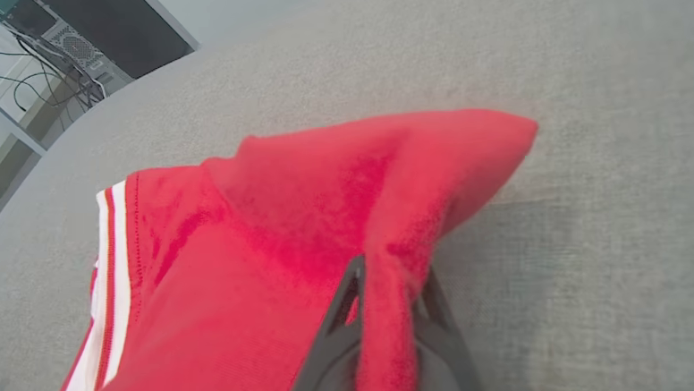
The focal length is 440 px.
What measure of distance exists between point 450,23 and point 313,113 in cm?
8.3

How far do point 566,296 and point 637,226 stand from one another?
0.026 m

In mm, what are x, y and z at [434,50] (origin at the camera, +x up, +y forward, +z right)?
(69, 207, 42)

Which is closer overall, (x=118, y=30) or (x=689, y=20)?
(x=689, y=20)

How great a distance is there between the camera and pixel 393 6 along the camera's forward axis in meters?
0.258

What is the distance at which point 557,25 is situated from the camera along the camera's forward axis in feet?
0.558

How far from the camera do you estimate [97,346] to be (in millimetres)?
192

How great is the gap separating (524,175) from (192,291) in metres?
0.113

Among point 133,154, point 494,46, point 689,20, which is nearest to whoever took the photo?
point 689,20

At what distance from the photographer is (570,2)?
17.5 centimetres

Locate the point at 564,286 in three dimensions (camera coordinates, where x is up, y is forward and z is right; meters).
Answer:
(-0.024, 0.112, 0.057)

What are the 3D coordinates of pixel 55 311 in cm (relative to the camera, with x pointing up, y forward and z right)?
(-7.0, 27.7, -17.6)

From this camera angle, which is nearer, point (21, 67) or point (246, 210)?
point (246, 210)

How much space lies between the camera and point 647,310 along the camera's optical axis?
0.324ft

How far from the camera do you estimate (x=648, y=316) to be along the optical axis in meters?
0.098

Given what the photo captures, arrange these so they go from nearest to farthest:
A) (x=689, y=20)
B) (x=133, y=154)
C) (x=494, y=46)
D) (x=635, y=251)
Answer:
(x=635, y=251), (x=689, y=20), (x=494, y=46), (x=133, y=154)

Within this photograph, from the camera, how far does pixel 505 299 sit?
11.9cm

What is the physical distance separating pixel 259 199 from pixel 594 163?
0.332 feet

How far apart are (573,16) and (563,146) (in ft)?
0.225

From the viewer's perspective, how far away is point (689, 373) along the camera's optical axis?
89 millimetres

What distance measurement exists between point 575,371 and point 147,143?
0.339 meters

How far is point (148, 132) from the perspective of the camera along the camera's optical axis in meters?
0.372

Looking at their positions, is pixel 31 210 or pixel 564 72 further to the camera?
pixel 31 210
